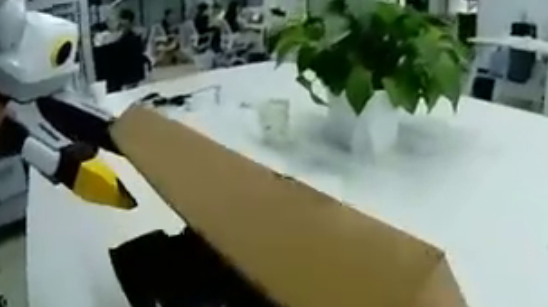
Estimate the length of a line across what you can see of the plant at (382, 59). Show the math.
Actual size ≈ 36.6 cm
Edges: (271, 48), (465, 68)
Size in the image = √((465 - 271)² + (68 - 48)²) = 195 px
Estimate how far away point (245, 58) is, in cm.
535.5
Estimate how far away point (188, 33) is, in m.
5.60
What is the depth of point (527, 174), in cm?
63.6
